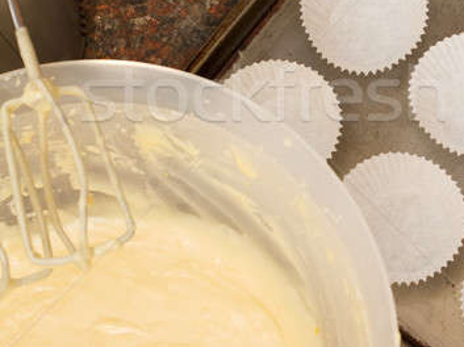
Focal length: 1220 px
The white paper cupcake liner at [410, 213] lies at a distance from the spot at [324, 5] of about 12 cm.
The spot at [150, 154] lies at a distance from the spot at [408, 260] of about 14 cm.
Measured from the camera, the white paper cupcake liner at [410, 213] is 63 cm away.
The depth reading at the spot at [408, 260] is 62 cm.
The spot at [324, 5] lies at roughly 65 cm from the camera.
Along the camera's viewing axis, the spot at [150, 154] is 59 cm out.
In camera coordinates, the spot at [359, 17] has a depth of 65 cm.
